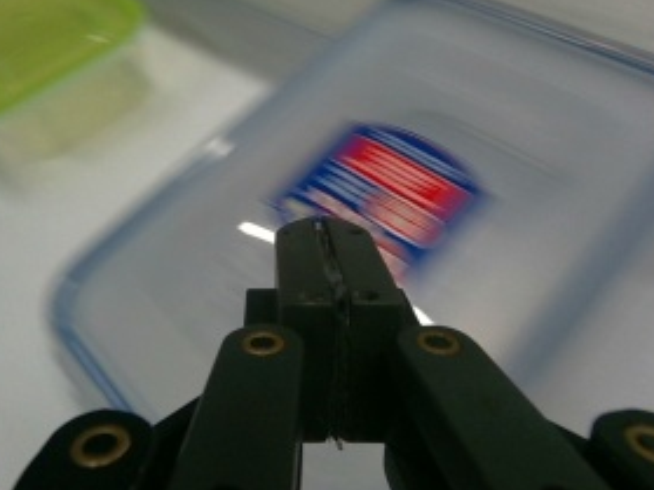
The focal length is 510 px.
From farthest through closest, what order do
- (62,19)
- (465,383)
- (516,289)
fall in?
(62,19)
(516,289)
(465,383)

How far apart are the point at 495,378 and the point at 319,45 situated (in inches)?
10.47

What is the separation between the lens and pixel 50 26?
0.880ft

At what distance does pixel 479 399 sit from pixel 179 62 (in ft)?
0.97

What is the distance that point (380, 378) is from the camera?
8.0 centimetres

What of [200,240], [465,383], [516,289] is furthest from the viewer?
[200,240]

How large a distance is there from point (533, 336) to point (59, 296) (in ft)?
0.67

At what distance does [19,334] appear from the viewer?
0.22 m

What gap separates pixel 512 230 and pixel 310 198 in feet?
0.35

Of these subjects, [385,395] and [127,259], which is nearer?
[385,395]

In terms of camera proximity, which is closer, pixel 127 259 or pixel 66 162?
pixel 127 259

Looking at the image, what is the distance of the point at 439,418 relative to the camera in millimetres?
60

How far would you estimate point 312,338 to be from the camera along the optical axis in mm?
80

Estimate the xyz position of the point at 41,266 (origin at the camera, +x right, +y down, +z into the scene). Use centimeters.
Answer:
(-14.1, 1.1, 23.9)

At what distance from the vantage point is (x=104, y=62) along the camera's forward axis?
245mm

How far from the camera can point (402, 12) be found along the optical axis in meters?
0.28

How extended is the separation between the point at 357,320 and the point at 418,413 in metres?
0.02

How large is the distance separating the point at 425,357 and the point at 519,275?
0.15 meters

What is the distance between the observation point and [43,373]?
0.21 metres

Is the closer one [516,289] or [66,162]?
[516,289]

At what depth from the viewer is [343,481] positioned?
0.18 meters

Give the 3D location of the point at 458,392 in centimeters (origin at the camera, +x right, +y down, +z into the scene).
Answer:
(1.6, 1.8, 6.4)

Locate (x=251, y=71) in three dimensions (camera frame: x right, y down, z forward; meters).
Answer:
(-0.044, -0.101, 0.292)
